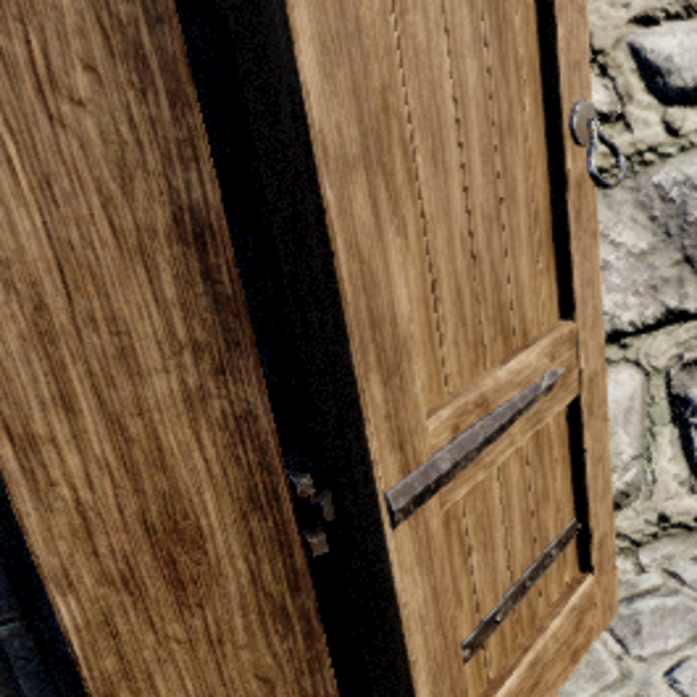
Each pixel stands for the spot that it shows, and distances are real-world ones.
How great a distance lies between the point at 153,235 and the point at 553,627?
3.52 ft

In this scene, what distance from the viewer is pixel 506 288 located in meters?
1.48

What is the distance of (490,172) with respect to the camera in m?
1.43

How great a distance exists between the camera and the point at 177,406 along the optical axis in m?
1.11

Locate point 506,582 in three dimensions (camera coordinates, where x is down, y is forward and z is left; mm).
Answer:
(437, 1499, -294)

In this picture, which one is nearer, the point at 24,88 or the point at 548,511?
the point at 24,88

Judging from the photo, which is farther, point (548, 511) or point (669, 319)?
point (669, 319)

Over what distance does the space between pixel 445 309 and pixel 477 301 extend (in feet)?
0.35

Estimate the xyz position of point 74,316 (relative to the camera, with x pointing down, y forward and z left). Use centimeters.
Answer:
(-3, 107, 33)

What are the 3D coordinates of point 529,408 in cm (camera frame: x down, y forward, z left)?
(12, 148, -32)

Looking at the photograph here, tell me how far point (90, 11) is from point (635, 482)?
58.7 inches

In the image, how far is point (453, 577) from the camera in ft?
4.40

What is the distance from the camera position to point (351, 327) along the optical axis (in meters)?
1.07

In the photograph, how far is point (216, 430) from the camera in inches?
44.6

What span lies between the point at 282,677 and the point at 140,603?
0.83 feet

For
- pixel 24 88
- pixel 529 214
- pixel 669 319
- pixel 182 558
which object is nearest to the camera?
pixel 24 88

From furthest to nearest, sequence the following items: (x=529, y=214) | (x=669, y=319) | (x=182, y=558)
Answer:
1. (x=669, y=319)
2. (x=529, y=214)
3. (x=182, y=558)

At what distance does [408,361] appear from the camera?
1.17 metres

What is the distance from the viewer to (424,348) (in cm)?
127

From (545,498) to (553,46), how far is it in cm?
78

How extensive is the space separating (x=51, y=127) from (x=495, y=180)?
2.31 ft

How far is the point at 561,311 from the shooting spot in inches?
65.0
